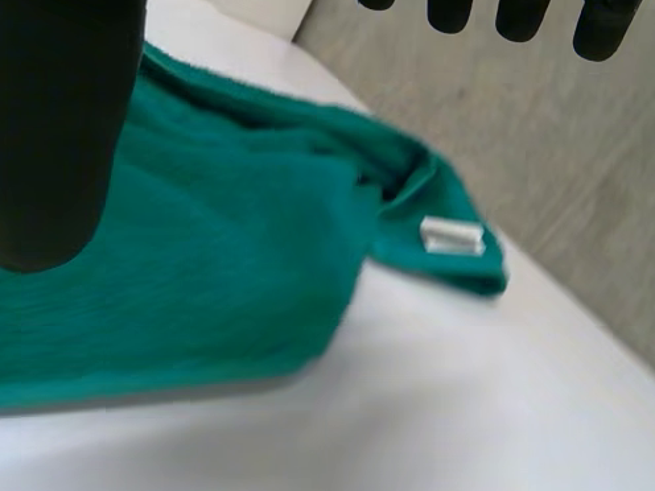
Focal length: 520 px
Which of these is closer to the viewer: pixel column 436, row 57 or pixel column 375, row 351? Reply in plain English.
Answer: Pixel column 375, row 351, it seems.
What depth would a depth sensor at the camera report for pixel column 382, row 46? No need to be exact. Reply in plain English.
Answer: Pixel column 382, row 46 sits about 0.77 m away.
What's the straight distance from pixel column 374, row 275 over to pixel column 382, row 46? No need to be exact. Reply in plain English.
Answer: About 0.53 m.
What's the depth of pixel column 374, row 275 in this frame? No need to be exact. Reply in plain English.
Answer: Close to 0.34 m.
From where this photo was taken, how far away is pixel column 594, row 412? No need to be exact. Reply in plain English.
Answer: Roughly 0.36 m.
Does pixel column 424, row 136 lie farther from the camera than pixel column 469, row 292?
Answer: Yes.
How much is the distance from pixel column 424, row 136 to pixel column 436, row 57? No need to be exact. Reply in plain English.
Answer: Best guess: 0.11 m.
